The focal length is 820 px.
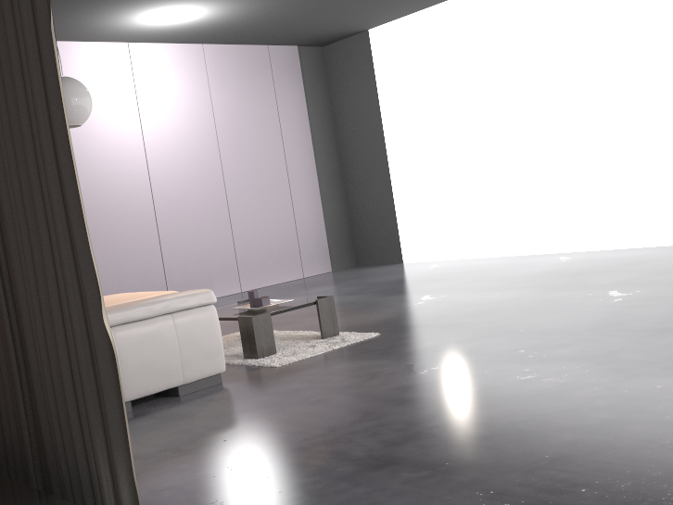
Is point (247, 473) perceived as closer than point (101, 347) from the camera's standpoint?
No

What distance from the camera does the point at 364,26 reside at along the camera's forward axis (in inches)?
398

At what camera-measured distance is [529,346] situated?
14.3ft

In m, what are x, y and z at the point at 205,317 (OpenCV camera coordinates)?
(-0.72, 0.35, 4.48)

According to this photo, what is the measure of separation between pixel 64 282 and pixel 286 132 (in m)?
8.54

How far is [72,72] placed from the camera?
336 inches

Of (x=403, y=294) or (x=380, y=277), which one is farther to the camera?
(x=380, y=277)

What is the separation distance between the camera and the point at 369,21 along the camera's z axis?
989 centimetres

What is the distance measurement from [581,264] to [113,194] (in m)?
4.85

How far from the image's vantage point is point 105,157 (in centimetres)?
872

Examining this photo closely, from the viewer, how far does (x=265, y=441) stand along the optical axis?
10.8 feet

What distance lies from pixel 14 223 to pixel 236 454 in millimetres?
1328

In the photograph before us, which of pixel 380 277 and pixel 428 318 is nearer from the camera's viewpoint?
pixel 428 318

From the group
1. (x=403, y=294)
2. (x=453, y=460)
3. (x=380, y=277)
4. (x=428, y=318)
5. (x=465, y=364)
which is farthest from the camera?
(x=380, y=277)

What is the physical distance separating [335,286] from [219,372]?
440cm

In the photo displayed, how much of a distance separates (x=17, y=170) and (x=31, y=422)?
0.80 meters

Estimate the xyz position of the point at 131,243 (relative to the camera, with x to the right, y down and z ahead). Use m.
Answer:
(-2.24, -0.10, 8.88)

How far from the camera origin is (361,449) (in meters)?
2.99

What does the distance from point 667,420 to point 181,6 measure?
640 cm

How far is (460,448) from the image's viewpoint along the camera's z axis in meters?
2.84

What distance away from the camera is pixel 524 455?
268 cm

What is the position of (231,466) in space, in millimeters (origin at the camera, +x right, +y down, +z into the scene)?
(-387, 785, 3021)

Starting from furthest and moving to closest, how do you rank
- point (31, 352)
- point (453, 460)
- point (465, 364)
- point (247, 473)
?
point (465, 364) → point (247, 473) → point (453, 460) → point (31, 352)
